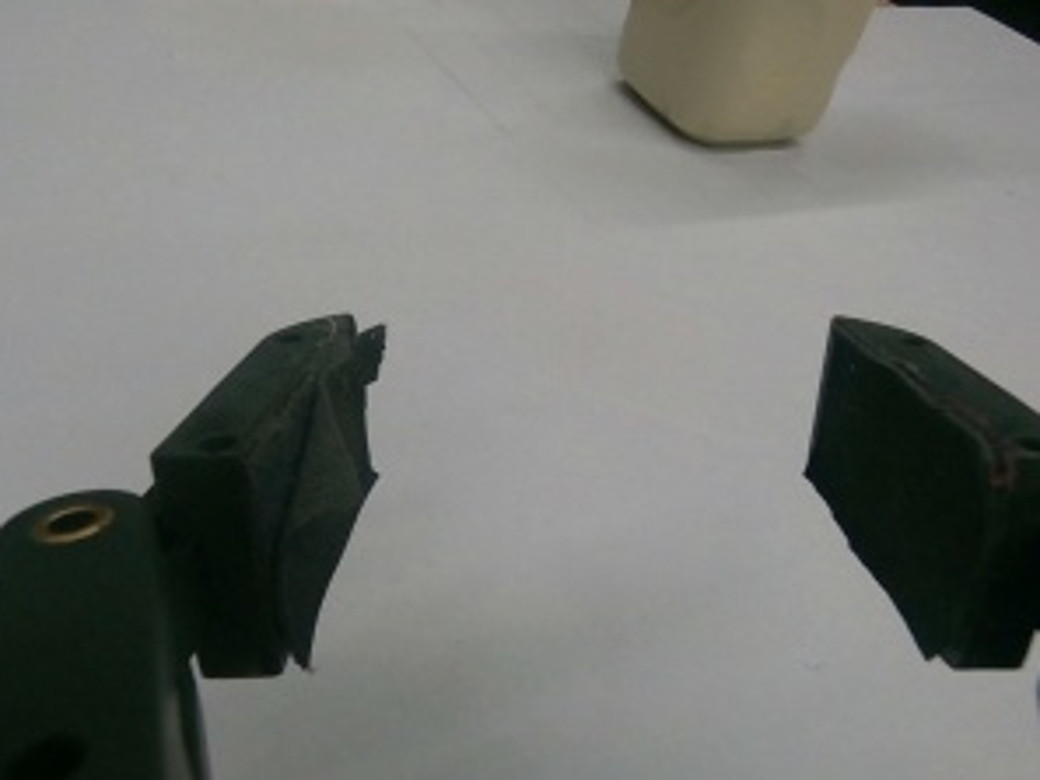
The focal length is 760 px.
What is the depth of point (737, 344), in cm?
23.5
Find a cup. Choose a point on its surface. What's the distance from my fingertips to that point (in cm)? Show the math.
Where the fingertips would meet: pixel (587, 387), depth ≈ 10.8 cm
Cup: pixel (740, 64), depth ≈ 30.2 cm
Ahead = object depth − fingertip depth = 30.2 − 10.8 = 19.4 cm
Right of the fingertips ≈ 7.0 cm
Down from the fingertips ≈ -13.7 cm
Distance = √(ahead² + right² + down²) = √(19.4² + 7.0² + (-13.7)²) = 24.8 cm
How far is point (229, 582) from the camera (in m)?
0.079
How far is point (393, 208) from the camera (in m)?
0.249
